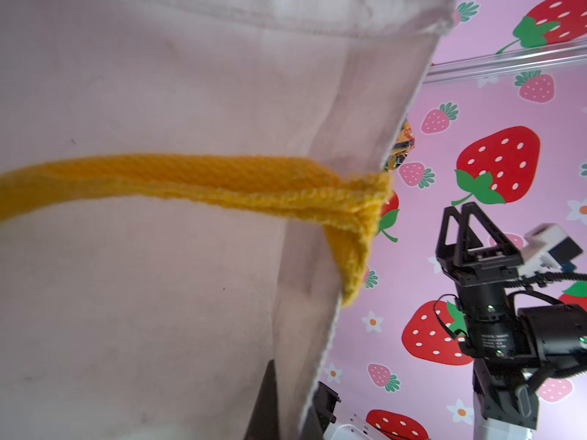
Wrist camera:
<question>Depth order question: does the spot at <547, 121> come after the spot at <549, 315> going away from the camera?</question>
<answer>yes</answer>
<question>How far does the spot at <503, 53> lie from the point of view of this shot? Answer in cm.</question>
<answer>about 64.7 centimeters</answer>
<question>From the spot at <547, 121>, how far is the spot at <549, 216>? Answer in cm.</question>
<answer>about 21.5 centimeters</answer>
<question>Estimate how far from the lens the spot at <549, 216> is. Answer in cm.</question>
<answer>about 61.7 centimeters</answer>
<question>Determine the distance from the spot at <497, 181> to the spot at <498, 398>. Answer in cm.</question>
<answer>about 51.7 centimeters</answer>
